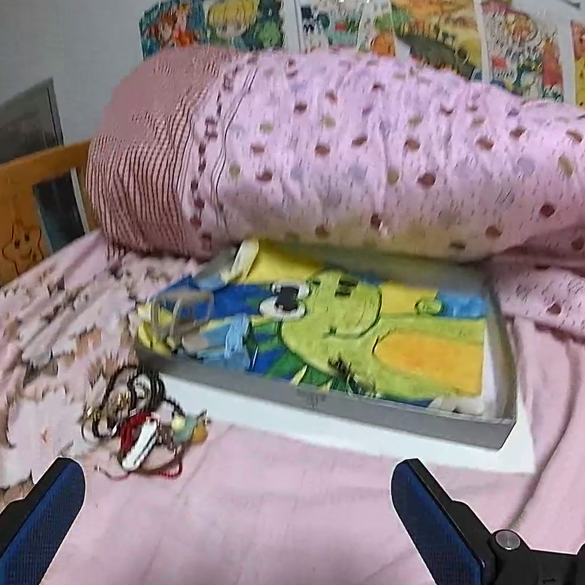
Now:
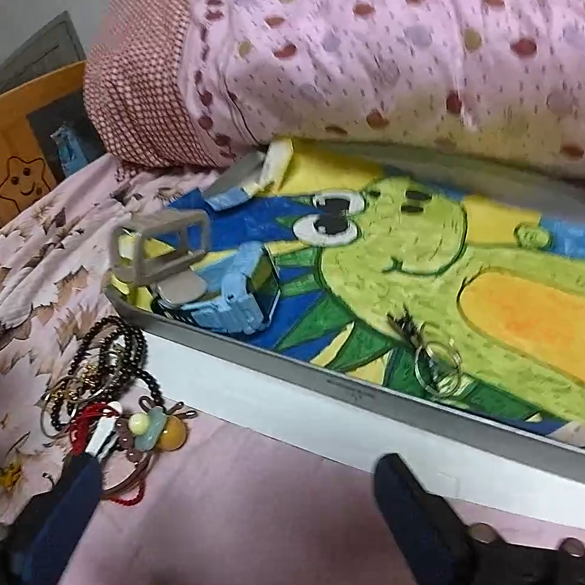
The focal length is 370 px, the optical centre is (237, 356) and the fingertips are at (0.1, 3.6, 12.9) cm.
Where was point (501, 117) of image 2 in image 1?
[407, 229]
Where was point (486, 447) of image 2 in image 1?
[399, 427]
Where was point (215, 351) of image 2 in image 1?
[218, 383]
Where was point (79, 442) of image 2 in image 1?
[126, 443]
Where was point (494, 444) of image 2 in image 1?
[401, 423]
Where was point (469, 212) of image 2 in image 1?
[383, 293]
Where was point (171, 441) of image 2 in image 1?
[199, 436]
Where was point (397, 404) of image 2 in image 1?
[341, 404]
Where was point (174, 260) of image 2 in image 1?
[191, 324]
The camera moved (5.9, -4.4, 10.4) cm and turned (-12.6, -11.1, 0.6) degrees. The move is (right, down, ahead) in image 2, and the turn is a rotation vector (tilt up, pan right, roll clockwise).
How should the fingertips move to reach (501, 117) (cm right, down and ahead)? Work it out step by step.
Match in image 1: (407, 229)
Lens distortion: too large to triangulate
Depth by eye ≈ 15.8 cm
Right of the camera ≈ 17.6 cm
Down from the camera ≈ -15.9 cm
From the fingertips = (right, down, depth) - fingertips = (17.6, -15.9, 15.8) - (0.1, 3.6, 12.9) = (17.5, -19.5, 2.9) cm
If I closed now, would that point be between the fingertips? no
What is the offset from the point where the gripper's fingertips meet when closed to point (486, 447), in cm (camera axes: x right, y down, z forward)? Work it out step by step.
Match in image 1: (399, 427)
Lens distortion: too large to triangulate
Depth by eye ≈ 13.3 cm
Right of the camera ≈ 11.1 cm
Down from the camera ≈ 4.0 cm
From the fingertips = (right, down, depth) - fingertips = (11.1, 4.0, 13.3) - (0.1, 3.6, 12.9) = (11.0, 0.4, 0.4) cm
If I closed now, would that point be between the fingertips? no
